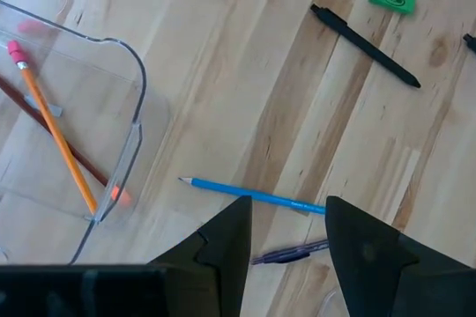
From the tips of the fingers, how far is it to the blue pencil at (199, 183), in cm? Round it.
Looks like 20 cm.

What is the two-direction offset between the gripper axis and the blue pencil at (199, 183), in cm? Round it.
Move 8 cm to the left and 7 cm down.

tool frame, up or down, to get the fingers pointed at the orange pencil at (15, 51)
You'd move up.

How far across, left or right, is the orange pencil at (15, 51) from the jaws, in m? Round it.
Roughly 0.26 m to the left.

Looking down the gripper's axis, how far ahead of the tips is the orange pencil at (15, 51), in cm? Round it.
20 cm or so.

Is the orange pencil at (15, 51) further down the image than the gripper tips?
No.

